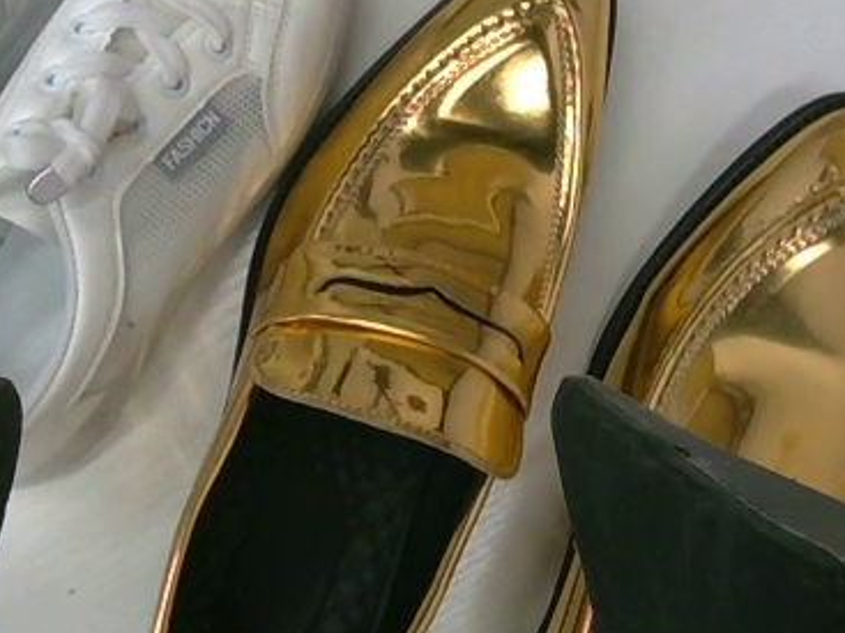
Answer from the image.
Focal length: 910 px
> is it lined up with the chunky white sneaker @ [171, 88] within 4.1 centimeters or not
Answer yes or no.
No.
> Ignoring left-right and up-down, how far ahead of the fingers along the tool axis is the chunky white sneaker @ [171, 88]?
14.3 centimeters from the fingertips.
